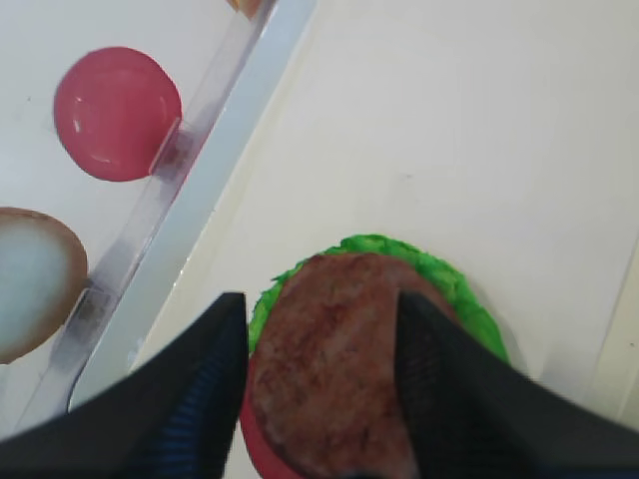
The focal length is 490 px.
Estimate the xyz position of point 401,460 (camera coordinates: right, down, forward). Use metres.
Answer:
(0.022, 0.066, 0.136)

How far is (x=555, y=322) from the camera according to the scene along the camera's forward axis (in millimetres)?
199

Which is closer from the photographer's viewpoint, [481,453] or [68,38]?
[481,453]

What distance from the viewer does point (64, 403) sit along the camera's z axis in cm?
28.7

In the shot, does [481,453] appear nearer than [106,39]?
Yes

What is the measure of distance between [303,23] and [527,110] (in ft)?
0.52

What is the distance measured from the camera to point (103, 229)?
354mm

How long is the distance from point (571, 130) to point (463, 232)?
0.07 meters

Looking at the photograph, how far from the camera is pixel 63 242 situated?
1.004 feet

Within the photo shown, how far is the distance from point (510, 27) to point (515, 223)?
10.4cm

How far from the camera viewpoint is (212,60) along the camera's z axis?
0.35 meters

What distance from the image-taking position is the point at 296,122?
29.6 cm

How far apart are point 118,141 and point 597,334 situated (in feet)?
0.90

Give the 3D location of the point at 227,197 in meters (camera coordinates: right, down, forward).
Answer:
(-0.060, -0.017, 0.306)

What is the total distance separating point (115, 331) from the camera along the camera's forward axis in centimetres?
28.7

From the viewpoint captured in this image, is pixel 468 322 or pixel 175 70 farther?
pixel 175 70

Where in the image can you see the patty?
[334, 369]

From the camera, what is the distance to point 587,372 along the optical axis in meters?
0.19
